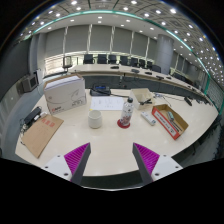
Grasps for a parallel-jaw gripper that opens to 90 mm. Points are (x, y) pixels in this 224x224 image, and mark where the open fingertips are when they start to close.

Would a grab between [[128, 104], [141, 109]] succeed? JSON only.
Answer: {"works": false, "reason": "finger_hits_object"}

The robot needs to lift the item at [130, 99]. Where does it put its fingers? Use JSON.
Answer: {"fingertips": [[123, 100], [135, 105]]}

